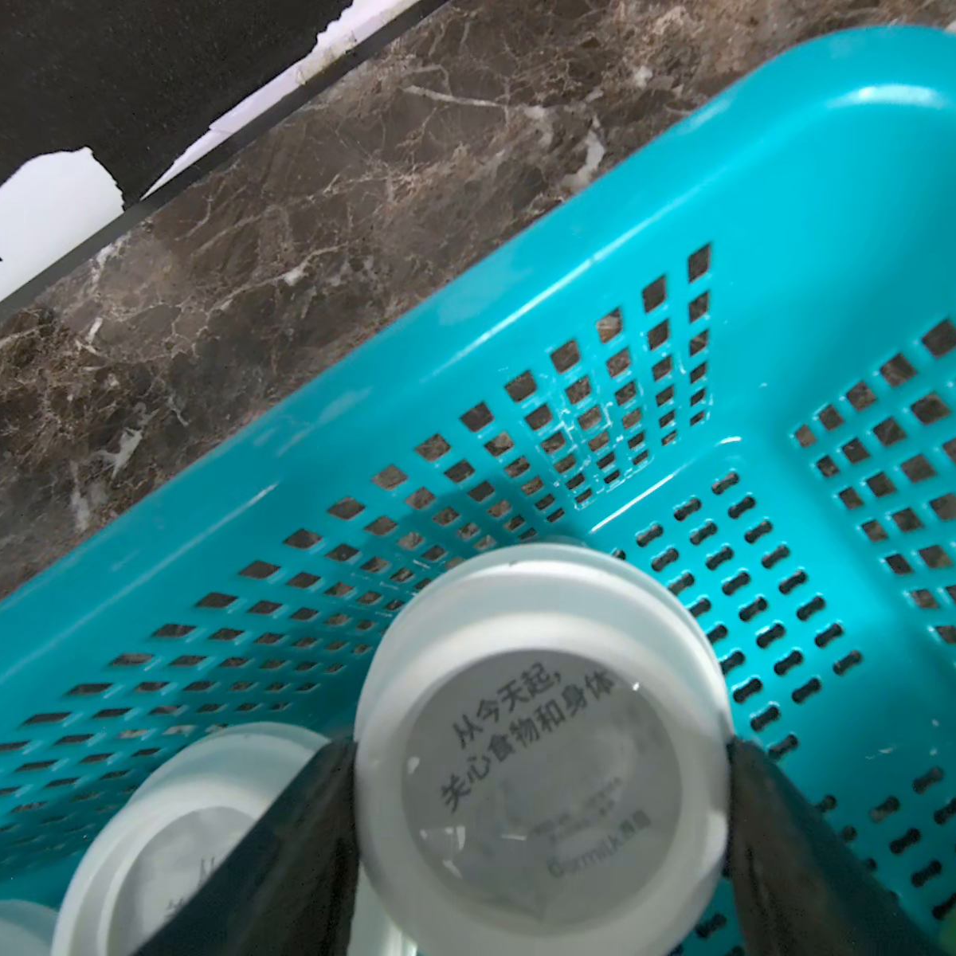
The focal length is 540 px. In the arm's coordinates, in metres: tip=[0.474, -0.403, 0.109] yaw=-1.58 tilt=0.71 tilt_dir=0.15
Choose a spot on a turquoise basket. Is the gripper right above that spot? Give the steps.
Turquoise basket: pixel (864, 469)
Spot straight below the gripper: (581, 692)
Offset right in the picture ≈ 0.079 m
Offset up in the picture ≈ 0.058 m
Picture right, in the arm's axes = (cos(yaw), sin(yaw)) = (cos(-1.58), sin(-1.58)) = (-0.009, -1.000)
Picture up, in the arm's axes = (-sin(yaw), cos(yaw)) = (1.000, -0.009)
Move = offset right × picture right + offset up × picture up = 0.079 × (-0.009, -1.000) + 0.058 × (1.000, -0.009) = (0.057, -0.080) m
Target = tip + move = (0.474, -0.403) + (0.057, -0.080) = (0.531, -0.483) m
Length of the move = √(0.057² + (-0.080)²) = 0.098 m
Lined up (within 0.02 m)? 0.098 ≥ 0.02, so no
